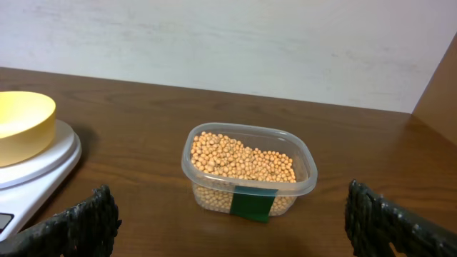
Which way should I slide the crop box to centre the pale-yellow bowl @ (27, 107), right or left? left
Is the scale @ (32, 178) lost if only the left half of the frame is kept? no
